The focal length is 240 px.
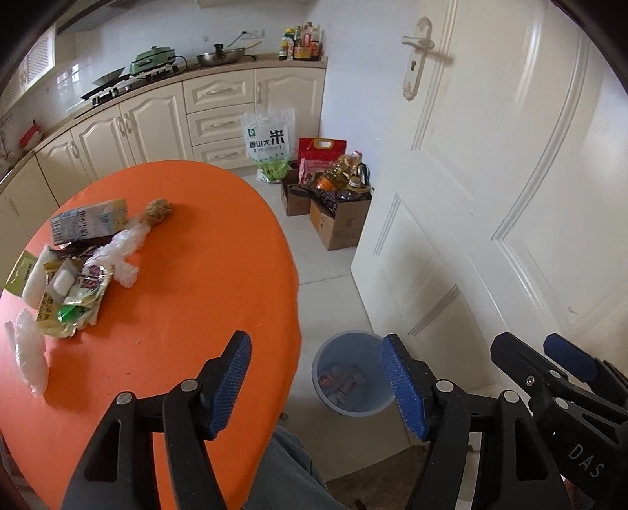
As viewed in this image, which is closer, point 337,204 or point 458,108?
point 458,108

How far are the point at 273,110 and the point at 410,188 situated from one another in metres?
1.081

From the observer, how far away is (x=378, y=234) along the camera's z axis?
32.08 inches

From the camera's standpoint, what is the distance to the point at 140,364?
0.169 m

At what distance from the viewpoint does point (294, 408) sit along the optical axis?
780 mm

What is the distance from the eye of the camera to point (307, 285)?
3.563 feet

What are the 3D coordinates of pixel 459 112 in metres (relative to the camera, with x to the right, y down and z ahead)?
(0.286, -0.318, 0.346)

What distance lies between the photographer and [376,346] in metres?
0.725

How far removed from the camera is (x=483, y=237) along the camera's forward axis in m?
0.380

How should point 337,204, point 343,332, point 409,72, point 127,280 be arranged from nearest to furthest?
point 127,280, point 409,72, point 343,332, point 337,204

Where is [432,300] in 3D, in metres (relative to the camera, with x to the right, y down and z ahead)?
(0.299, 0.072, 0.578)

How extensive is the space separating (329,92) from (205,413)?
58.93 inches

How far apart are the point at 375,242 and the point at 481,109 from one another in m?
0.599

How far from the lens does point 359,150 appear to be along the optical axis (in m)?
1.004

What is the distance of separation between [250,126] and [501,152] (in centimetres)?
130.1

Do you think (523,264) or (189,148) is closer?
(523,264)

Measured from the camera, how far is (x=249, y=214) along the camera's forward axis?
0.954 feet

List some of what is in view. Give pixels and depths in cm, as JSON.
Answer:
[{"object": "white panelled door", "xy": [490, 176], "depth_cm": 33.0}]
